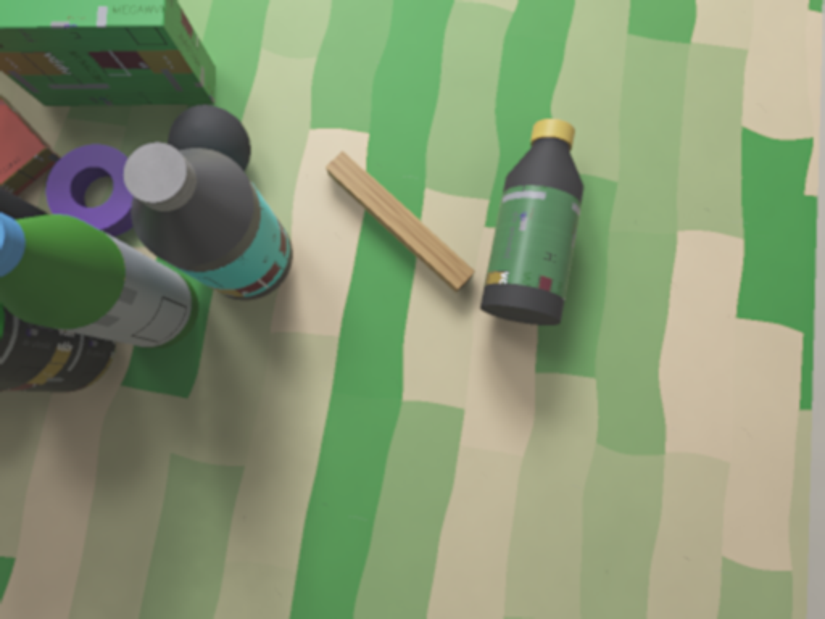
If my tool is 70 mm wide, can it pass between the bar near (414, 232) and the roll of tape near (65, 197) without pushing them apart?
Yep
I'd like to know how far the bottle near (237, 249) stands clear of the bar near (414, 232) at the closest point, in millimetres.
About 52 mm
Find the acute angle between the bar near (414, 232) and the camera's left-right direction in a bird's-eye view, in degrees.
About 43 deg
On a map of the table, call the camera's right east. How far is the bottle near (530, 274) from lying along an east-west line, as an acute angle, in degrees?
About 78 deg
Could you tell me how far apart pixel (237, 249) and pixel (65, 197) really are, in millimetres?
About 186 mm
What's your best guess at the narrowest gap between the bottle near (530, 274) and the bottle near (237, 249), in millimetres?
About 141 mm
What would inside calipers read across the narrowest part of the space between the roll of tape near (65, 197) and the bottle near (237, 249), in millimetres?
About 52 mm
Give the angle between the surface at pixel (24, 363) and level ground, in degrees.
About 90 deg
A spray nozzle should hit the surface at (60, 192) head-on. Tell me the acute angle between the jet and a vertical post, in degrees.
About 0 deg
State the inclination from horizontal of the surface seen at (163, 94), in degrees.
About 90 deg
